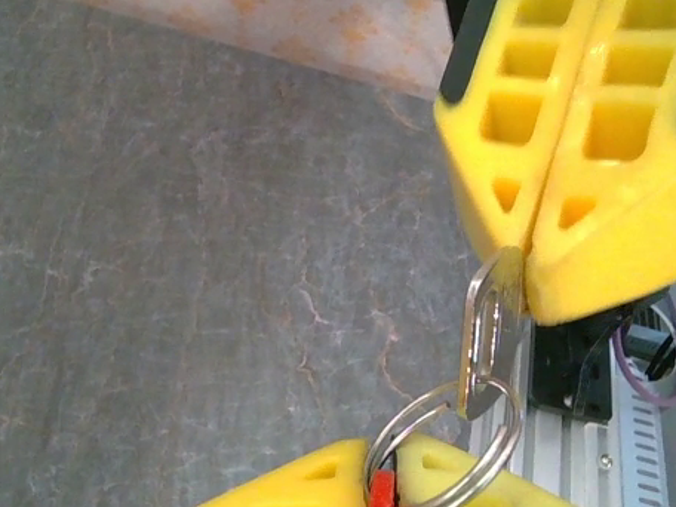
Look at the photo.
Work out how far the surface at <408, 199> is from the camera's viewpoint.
59.1 cm

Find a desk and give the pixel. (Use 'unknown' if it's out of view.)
<137, 220>

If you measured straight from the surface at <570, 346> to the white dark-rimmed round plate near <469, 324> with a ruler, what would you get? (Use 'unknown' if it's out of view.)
unknown

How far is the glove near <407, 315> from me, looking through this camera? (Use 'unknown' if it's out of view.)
unknown

